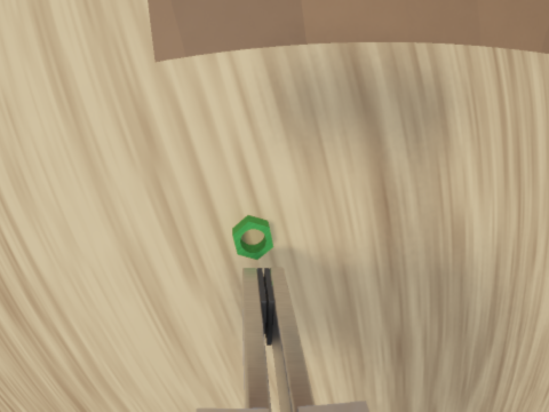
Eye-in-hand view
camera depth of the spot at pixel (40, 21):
12cm
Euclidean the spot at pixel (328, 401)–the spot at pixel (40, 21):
26cm
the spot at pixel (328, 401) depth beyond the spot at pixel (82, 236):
5cm
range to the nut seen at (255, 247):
16cm
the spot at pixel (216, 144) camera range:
15cm
